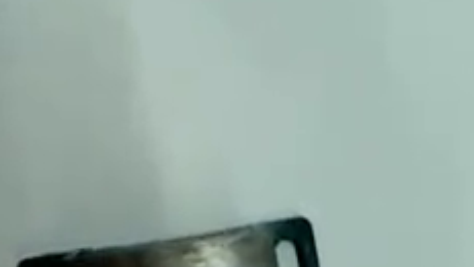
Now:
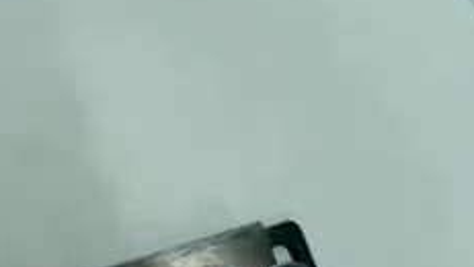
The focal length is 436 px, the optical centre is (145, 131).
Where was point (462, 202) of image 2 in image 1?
out of view
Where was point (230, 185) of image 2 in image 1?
[245, 166]
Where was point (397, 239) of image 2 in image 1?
[407, 253]
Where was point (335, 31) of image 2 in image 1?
[387, 9]
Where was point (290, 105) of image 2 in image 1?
[325, 86]
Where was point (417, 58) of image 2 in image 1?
[467, 57]
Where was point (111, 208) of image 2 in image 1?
[113, 173]
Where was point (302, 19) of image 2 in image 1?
out of view
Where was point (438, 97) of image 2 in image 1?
out of view
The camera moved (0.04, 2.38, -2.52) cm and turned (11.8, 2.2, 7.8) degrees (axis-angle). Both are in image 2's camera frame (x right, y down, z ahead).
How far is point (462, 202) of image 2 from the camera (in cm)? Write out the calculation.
Same point in image 1: out of view, so can't triangulate
Estimated depth: about 21.2 cm
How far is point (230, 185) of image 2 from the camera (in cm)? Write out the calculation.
Same point in image 1: (245, 166)
Lens distortion: small
Corrected for the turn = (245, 166) rotated by (-11.8, -2.2, -7.8) degrees = (241, 245)
Disparity in y = 245 - 185 = 60 px
Pixels from centre = 245 - 131 = 114 px
Depth = (focal length * move down - pixels from centre * move ahead) / disparity = (436 * 2.38 - 114 * (-2.52)) / 60 = (1037.68 - (-287.28)) / 60 = 1324.96 / 60 = 22.1 cm
